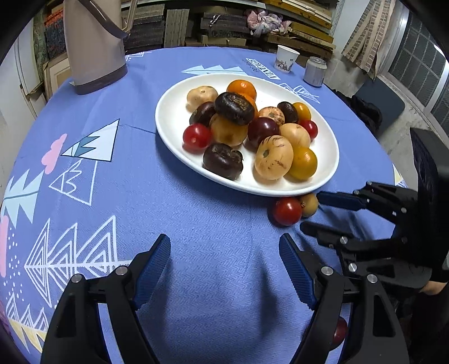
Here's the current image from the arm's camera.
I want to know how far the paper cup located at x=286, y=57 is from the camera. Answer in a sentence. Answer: From the lens, the paper cup located at x=286, y=57 is about 38.1cm away.
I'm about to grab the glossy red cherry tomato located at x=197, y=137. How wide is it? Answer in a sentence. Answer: The glossy red cherry tomato located at x=197, y=137 has a width of 3.0cm.
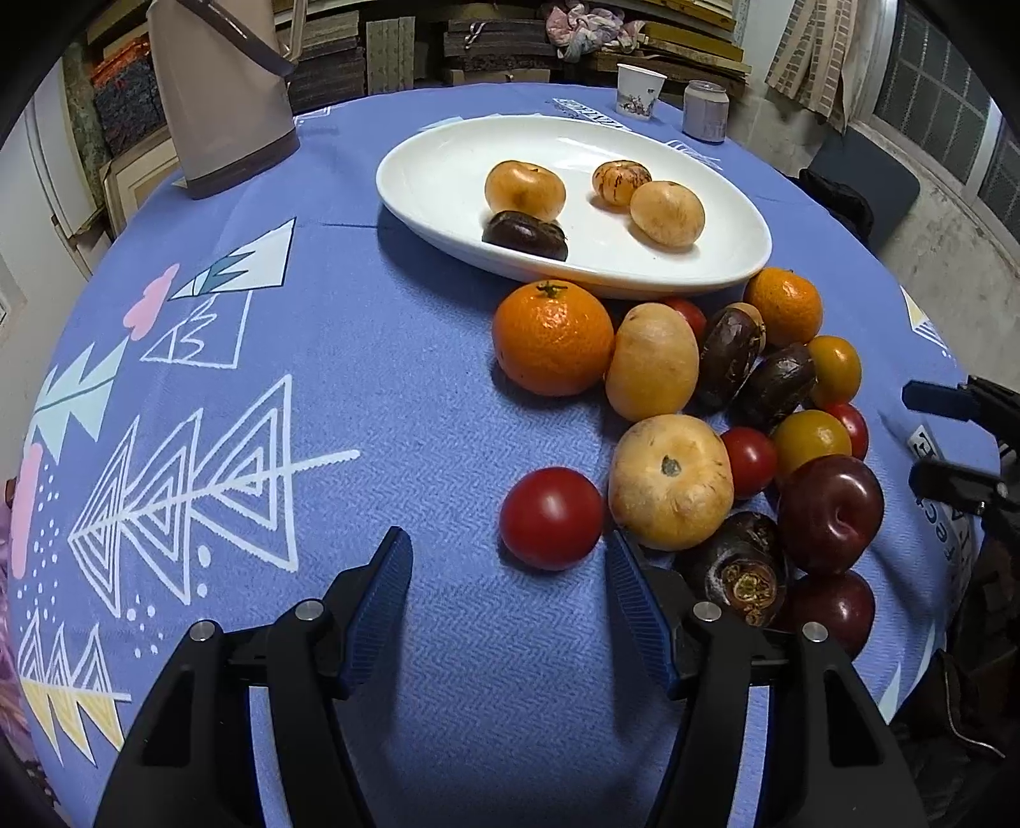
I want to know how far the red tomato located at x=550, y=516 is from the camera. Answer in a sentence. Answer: From the lens, the red tomato located at x=550, y=516 is about 10.6cm away.
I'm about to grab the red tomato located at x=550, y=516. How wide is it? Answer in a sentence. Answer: The red tomato located at x=550, y=516 has a width of 3.0cm.
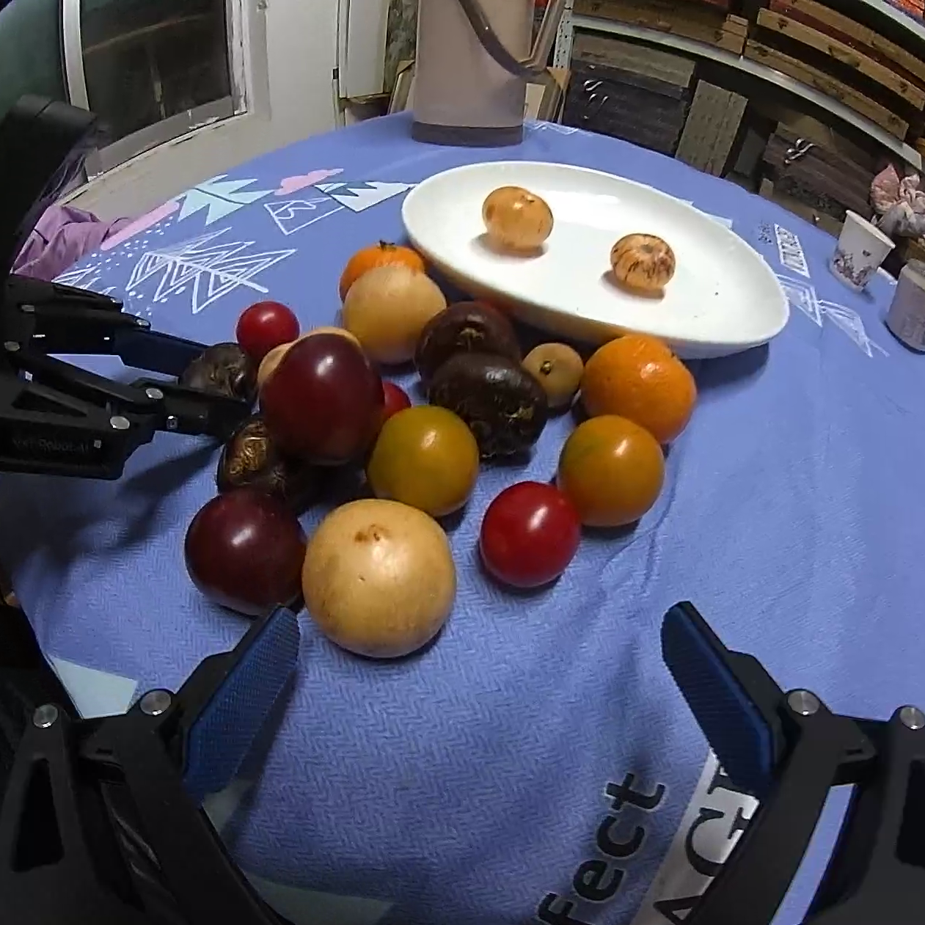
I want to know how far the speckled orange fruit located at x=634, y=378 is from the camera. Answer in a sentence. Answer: From the lens, the speckled orange fruit located at x=634, y=378 is about 15.6cm away.
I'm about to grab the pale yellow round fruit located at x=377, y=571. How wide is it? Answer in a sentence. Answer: The pale yellow round fruit located at x=377, y=571 has a width of 4.2cm.
